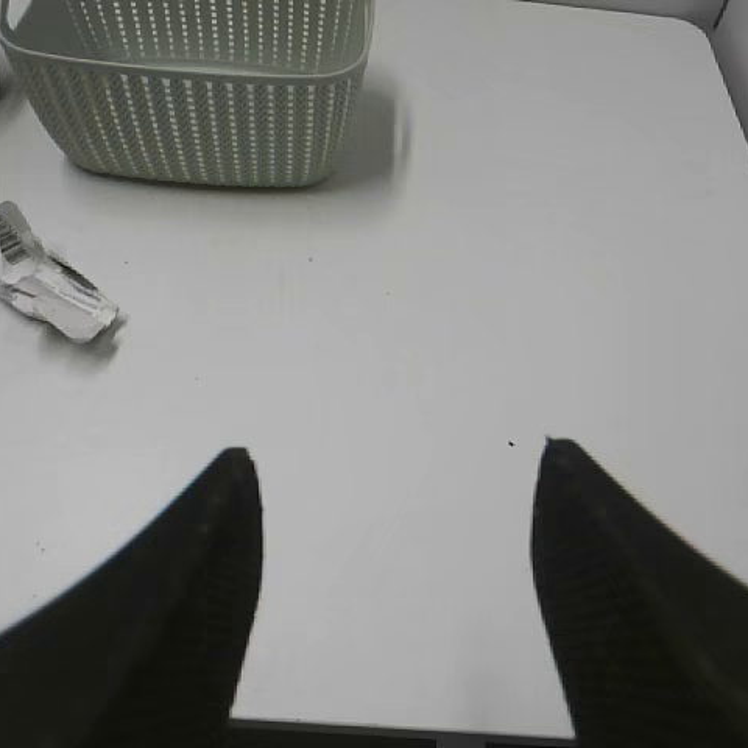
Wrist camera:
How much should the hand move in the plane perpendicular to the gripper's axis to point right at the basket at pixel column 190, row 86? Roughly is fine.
Left: 106 mm and up: 29 mm
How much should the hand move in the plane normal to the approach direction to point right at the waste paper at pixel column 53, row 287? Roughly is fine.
Left: 182 mm and down: 69 mm
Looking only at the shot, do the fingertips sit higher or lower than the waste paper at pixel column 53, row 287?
Lower
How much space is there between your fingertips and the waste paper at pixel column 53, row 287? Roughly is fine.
354 mm
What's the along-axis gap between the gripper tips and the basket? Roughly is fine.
334 mm
